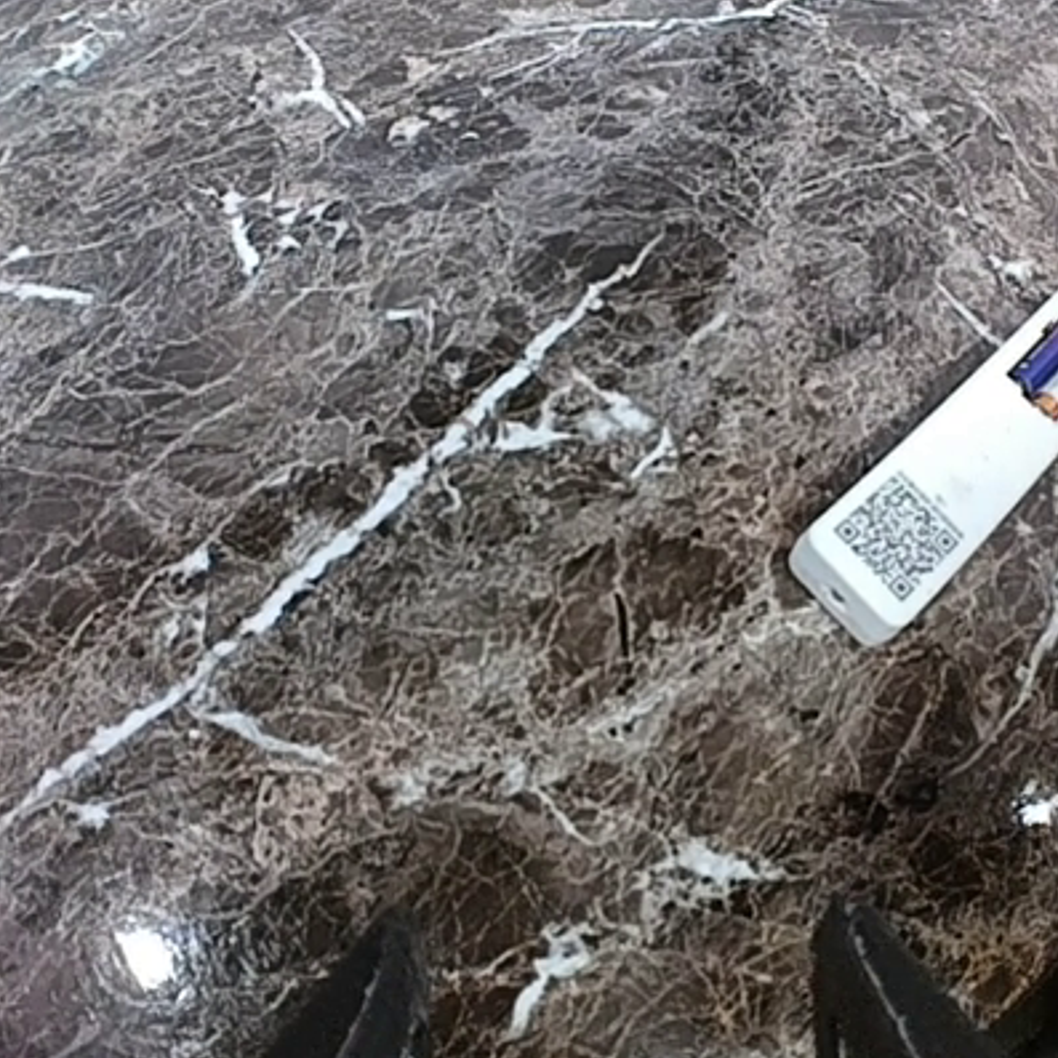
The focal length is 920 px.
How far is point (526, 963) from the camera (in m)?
0.188
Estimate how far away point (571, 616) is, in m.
0.229
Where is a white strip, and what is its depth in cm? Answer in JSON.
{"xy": [409, 481], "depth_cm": 24.2}
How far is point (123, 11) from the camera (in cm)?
32.8
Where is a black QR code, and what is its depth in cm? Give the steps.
Location: (902, 536)
Endpoints: (866, 501), (934, 569)
Span in pixels = √((934 - 866)² + (569 - 501)²) = 96 px
Real span ≈ 2.5 cm
Depth = focal length · real span / span in pixels = 920 · 2.5 / 96 = 24.0 cm
